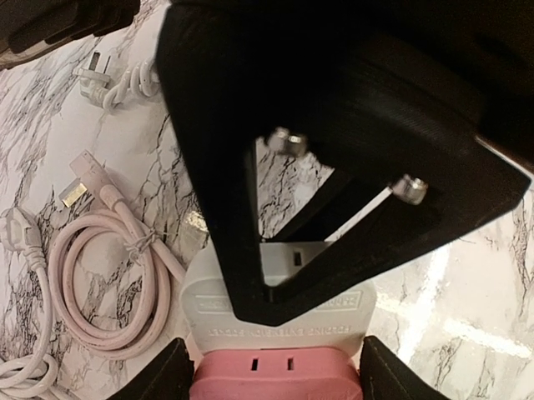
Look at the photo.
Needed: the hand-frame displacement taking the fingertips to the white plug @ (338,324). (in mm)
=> 22 to the right / 13 up / 1 forward
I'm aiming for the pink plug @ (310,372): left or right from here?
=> right
